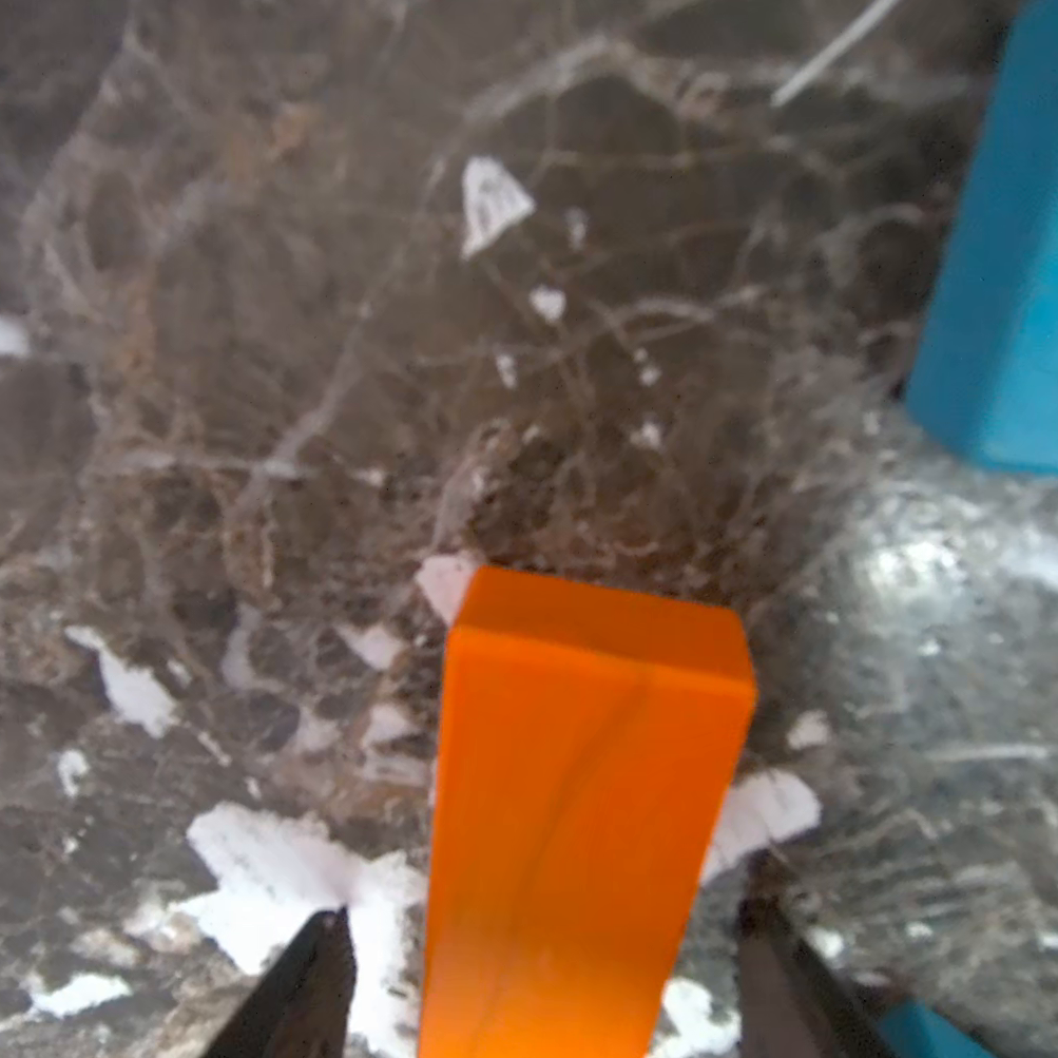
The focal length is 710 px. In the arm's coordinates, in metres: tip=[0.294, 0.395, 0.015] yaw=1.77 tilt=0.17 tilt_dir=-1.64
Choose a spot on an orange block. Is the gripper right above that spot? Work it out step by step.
Orange block: at (591, 873)
Going straight down, the gripper lands at: (542, 952)
Error right in the image ≈ 0.006 m
Error up in the image ≈ 0.024 m
Image right, in the arm's axes = (cos(yaw), sin(yaw)) = (cos(1.77), sin(1.77)) = (-0.198, 0.980)
Image up, in the arm's axes = (-sin(yaw), cos(yaw)) = (-0.980, -0.198)
Move = error right * image right + error up * image up = 0.006 * (-0.198, 0.980) + 0.024 * (-0.980, -0.198) = (-0.025, 0.001) m
Goal = tip + move = (0.294, 0.395) + (-0.025, 0.001) = (0.269, 0.396) m
Length of the move = sqrt((-0.025)^2 + 0.001^2) = 0.025 m
Lined up (within 0.02 m)? 0.025 >= 0.02, so no
